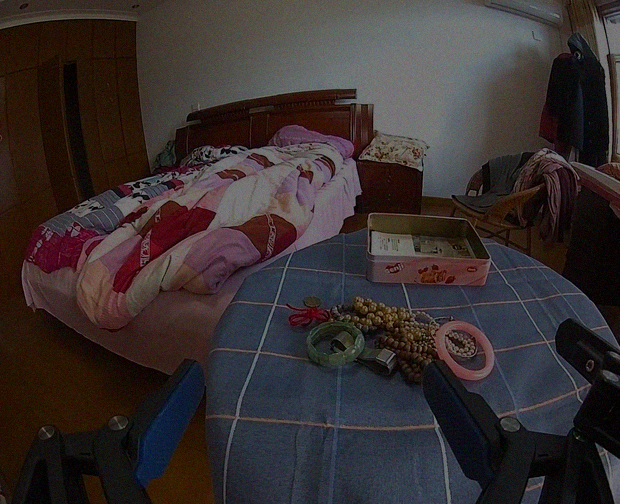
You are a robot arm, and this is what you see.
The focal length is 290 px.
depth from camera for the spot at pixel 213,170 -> Around 1.37 m.
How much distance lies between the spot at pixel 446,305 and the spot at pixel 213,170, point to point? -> Around 1.30 m.
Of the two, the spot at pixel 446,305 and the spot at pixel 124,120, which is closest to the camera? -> The spot at pixel 446,305.
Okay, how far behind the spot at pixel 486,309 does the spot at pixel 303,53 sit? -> Around 1.89 m.
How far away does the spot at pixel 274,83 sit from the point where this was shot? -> Around 2.42 m.
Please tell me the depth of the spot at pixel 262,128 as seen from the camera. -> Around 2.46 m.
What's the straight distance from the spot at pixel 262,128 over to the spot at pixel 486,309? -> Around 2.53 m.
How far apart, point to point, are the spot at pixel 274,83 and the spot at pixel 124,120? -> Around 1.85 m.
